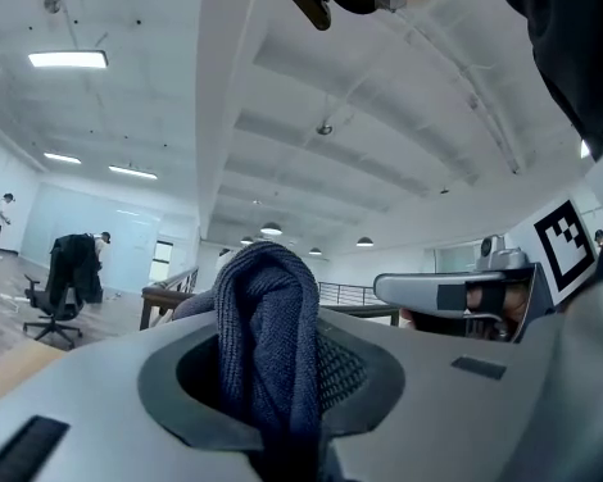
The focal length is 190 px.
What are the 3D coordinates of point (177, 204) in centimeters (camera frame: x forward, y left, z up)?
(434.8, 321.8, 90.9)

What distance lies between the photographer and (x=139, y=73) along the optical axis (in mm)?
1534

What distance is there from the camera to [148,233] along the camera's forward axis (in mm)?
3834

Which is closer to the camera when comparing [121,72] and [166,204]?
[121,72]

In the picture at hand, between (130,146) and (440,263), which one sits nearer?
(130,146)

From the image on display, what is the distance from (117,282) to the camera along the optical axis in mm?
3267

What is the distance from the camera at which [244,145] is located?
3.420 meters

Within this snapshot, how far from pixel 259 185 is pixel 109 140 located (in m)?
3.877

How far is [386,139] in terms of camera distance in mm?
3148

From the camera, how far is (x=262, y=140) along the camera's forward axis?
3272 mm

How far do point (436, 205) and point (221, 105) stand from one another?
5.948 meters

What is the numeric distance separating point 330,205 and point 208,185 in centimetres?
388.9

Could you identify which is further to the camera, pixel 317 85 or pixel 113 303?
pixel 113 303

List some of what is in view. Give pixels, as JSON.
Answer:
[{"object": "cloth", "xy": [264, 363]}]

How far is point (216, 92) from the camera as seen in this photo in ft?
2.850

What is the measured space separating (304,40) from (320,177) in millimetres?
3137

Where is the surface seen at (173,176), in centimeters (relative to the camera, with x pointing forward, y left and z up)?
(405.9, 321.4, 161.0)

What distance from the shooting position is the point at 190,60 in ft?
5.259
